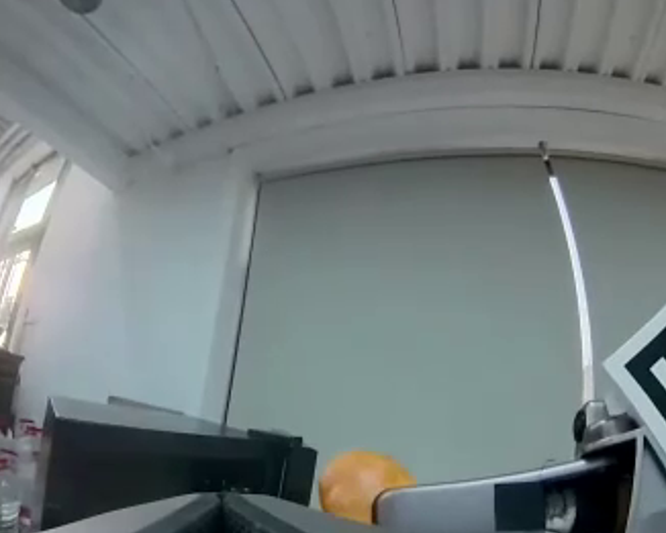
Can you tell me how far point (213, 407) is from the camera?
4.852 feet

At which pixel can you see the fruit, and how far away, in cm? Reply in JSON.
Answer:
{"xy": [360, 487], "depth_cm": 15.0}

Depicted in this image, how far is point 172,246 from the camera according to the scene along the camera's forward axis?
1.93 metres

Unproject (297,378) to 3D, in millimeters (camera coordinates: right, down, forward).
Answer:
(-175, 613, 1637)

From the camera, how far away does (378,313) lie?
174.0 cm

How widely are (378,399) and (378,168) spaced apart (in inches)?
57.29

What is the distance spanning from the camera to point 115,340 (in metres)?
1.69

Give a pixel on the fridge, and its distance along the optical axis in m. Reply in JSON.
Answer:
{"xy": [160, 456], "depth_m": 0.329}

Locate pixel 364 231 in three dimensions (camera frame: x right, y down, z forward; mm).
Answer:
(191, -209, 1979)

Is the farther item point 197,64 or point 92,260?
point 92,260

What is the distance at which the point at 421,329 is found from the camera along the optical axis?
5.468ft

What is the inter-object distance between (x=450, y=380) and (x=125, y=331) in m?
1.98

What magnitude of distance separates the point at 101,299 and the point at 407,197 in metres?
2.26

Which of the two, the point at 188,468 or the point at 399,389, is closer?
the point at 188,468

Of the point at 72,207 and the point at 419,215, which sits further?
the point at 72,207

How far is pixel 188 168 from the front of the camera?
7.400ft

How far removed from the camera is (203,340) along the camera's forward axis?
1566 mm

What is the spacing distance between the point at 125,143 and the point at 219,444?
2.81 meters

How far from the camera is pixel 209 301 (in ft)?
5.49
